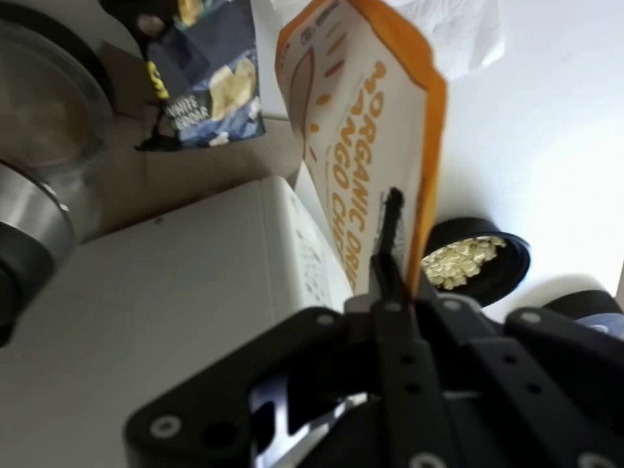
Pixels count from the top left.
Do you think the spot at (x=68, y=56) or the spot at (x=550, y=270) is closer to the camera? the spot at (x=68, y=56)
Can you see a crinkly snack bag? yes
